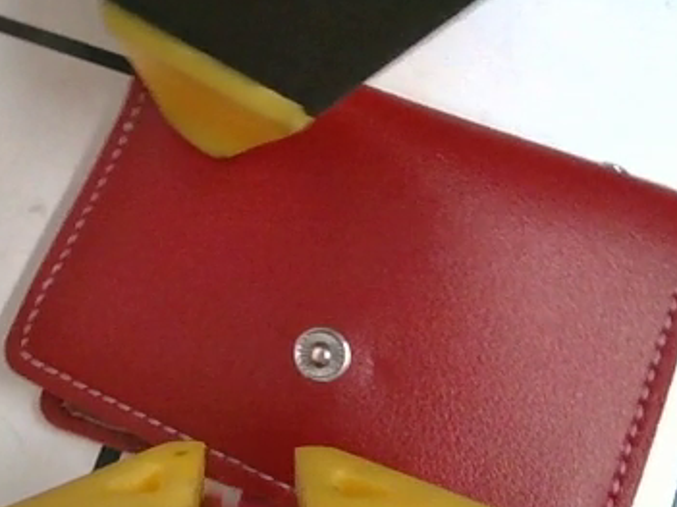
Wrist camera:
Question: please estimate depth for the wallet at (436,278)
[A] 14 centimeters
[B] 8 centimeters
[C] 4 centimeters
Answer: A

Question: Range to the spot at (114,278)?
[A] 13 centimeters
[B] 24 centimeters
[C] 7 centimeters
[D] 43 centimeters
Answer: A

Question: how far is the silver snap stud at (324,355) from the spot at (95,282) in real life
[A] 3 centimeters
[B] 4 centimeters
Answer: B

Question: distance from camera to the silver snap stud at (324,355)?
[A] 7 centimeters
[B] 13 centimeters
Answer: B

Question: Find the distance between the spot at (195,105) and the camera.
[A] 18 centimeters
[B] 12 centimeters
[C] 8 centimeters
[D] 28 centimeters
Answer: B

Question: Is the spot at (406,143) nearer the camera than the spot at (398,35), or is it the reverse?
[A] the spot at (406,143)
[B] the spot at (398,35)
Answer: B

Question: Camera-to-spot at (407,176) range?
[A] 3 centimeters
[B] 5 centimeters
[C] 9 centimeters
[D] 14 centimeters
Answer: D

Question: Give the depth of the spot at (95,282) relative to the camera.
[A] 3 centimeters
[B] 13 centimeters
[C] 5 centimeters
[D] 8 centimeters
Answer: B

